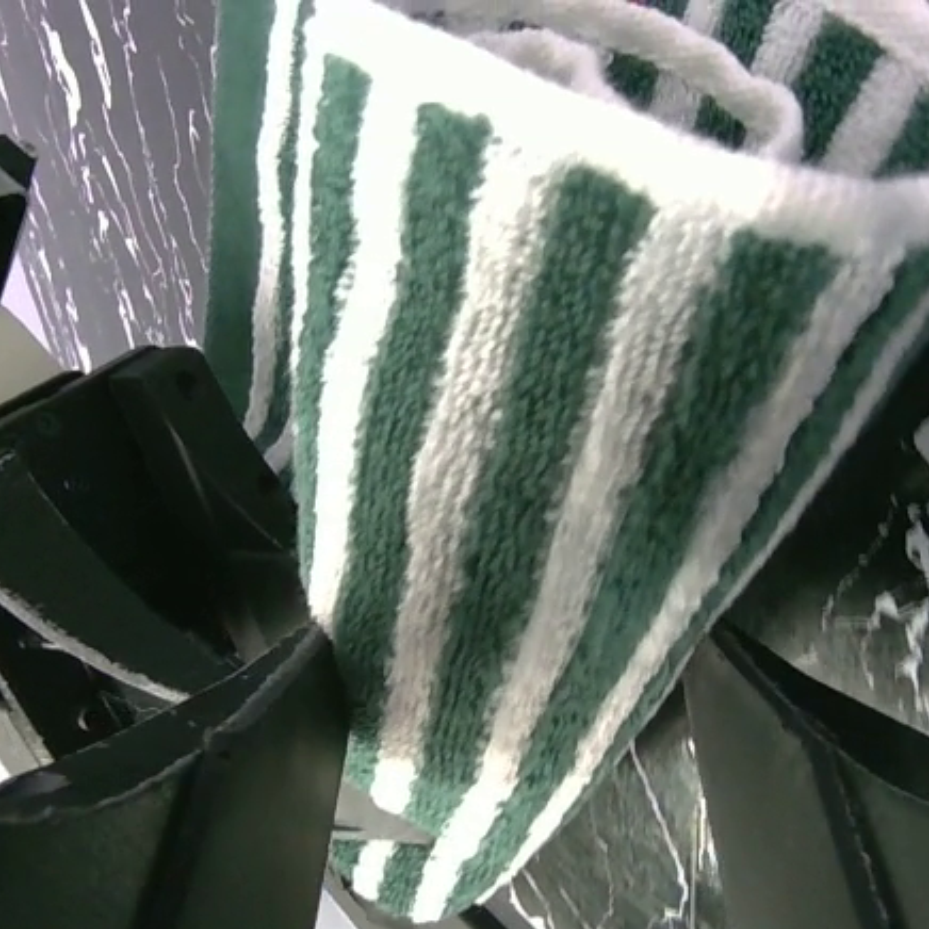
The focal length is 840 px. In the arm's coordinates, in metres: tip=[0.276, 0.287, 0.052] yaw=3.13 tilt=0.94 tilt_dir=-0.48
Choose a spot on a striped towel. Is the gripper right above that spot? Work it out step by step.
Striped towel: at (578, 275)
Where the gripper would land: (675, 552)
Gap right in the image ≈ 0.031 m, ignoring height (the point only appears left of the landing spot because of the viewpoint)
Gap up in the image ≈ 0.069 m
Image right, in the arm's axes = (cos(yaw), sin(yaw)) = (cos(3.13), sin(3.13)) = (-1.000, 0.012)
Image up, in the arm's axes = (-sin(yaw), cos(yaw)) = (-0.012, -1.000)
Move = gap right * image right + gap up * image up = 0.031 * (-1.000, 0.012) + 0.069 * (-0.012, -1.000) = (-0.032, -0.069) m
New position = tip + move = (0.276, 0.287) + (-0.032, -0.069) = (0.244, 0.218) m
Length of the move = sqrt((-0.032)^2 + (-0.069)^2) = 0.076 m
Lined up (within 0.02 m)? 0.076 >= 0.02, so no
